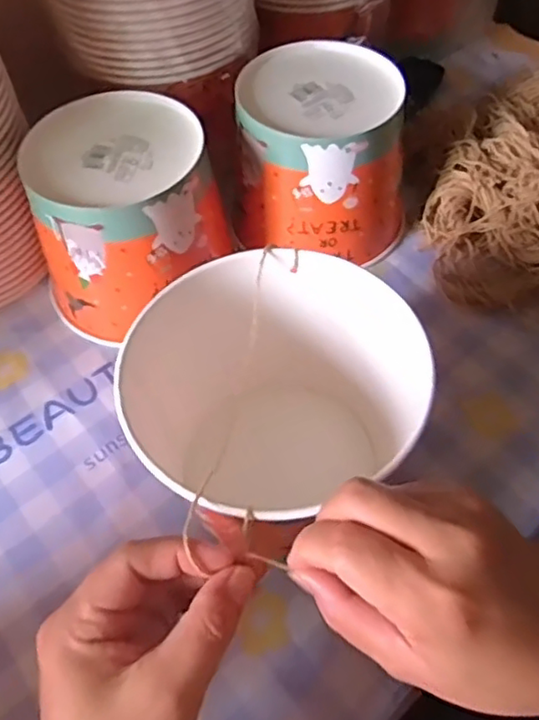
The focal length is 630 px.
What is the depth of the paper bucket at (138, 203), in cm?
49.9
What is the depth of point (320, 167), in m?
0.47
